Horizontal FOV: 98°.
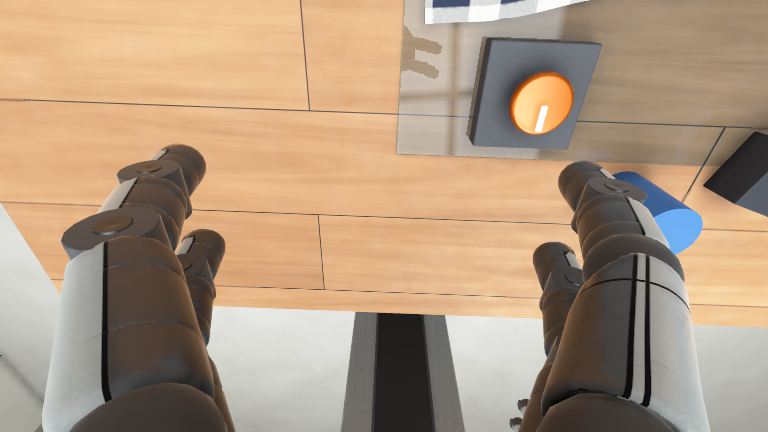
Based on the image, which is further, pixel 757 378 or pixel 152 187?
pixel 757 378

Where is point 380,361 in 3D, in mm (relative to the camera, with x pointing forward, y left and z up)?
(875, 9, -380)

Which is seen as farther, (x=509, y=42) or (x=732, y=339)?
(x=732, y=339)

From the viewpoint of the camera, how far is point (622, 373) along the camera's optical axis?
0.150 ft

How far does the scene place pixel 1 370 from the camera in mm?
1817

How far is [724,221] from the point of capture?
41.9 centimetres

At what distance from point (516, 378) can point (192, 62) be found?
203.0cm

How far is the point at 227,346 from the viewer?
1.73 m

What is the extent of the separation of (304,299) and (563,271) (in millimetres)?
437

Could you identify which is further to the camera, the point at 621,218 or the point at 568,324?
the point at 621,218

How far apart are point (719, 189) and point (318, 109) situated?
1.483 ft

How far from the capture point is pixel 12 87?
0.35 m

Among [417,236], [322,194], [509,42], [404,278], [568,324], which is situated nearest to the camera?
[568,324]

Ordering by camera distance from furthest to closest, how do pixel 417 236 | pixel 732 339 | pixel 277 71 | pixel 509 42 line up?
pixel 732 339 → pixel 417 236 → pixel 277 71 → pixel 509 42

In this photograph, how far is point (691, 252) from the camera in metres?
0.45

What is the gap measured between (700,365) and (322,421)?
2116 millimetres

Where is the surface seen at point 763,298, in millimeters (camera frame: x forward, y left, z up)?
(486, -550, -119)

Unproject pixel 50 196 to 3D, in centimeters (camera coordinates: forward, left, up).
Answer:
(42.0, 41.8, 2.4)

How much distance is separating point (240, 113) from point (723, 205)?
1.893 feet

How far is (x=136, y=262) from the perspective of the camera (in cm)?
6.3

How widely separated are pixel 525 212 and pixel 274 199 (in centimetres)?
31.3

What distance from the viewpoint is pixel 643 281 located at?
0.06 metres

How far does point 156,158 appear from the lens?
0.357 ft
